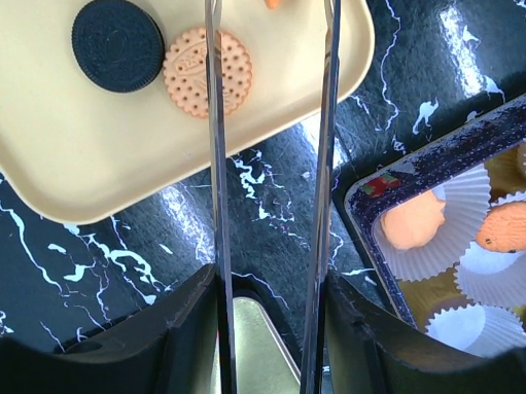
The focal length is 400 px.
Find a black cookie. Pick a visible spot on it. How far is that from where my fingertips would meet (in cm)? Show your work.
Where the fingertips would meet: at (272, 275), depth: about 14.9 cm
Black cookie: at (116, 38), depth: about 20.5 cm
Forward = object depth - fingertip depth = 20.5 - 14.9 = 5.6 cm
Right of the fingertips: about -8.1 cm
Down from the fingertips: about -11.4 cm
Total distance = sqrt(forward^2 + right^2 + down^2) = sqrt(5.6^2 + (-8.1)^2 + (-11.4)^2) = 15.1 cm
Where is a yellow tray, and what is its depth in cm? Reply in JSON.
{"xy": [80, 149], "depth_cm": 23.3}
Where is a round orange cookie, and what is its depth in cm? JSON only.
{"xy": [515, 226], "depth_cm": 24.8}
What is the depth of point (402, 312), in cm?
23.1
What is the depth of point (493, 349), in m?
0.283
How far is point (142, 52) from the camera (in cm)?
20.9
